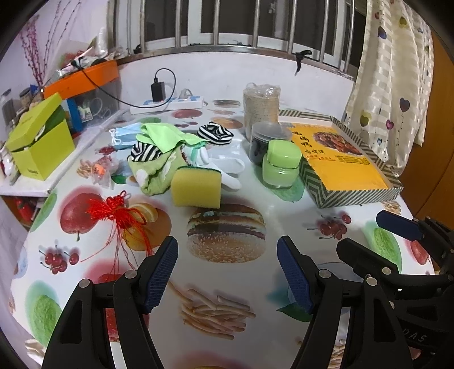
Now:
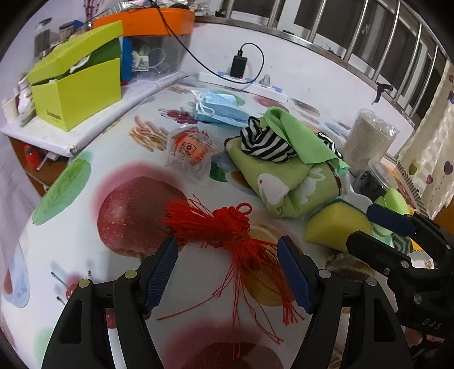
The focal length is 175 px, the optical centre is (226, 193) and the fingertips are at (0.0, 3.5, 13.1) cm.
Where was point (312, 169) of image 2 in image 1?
[171, 155]
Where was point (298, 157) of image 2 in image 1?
[161, 151]
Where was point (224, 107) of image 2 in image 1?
[129, 135]
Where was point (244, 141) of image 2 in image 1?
[132, 154]
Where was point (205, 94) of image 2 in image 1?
[117, 130]
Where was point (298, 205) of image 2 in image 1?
[161, 183]
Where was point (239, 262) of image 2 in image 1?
[121, 225]
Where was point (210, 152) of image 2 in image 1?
[109, 168]
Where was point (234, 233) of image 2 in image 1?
[113, 207]
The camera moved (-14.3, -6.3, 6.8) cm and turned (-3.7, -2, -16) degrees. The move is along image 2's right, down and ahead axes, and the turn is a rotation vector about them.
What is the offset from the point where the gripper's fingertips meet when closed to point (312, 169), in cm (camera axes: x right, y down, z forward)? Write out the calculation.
Same point in image 1: (171, 155)
Lens distortion: too large to triangulate
Depth by eye ≈ 16.7 cm
Right of the camera ≈ 9.1 cm
Down from the camera ≈ -2.5 cm
From the fingertips = (right, down, depth) - fingertips = (9.1, -2.5, 16.7) - (0.0, 3.5, 13.1) = (9.1, -6.0, 3.6) cm
Would closing now pinch that exact spot? no
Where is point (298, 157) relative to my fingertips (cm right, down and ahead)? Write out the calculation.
Same point in image 1: (161, 151)
Lens distortion: too large to triangulate
Depth by eye ≈ 17.8 cm
Right of the camera ≈ 7.8 cm
Down from the camera ≈ -3.9 cm
From the fingertips = (right, down, depth) - fingertips = (7.8, -3.9, 17.8) - (0.0, 3.5, 13.1) = (7.8, -7.4, 4.7) cm
Would closing now pinch that exact spot? no
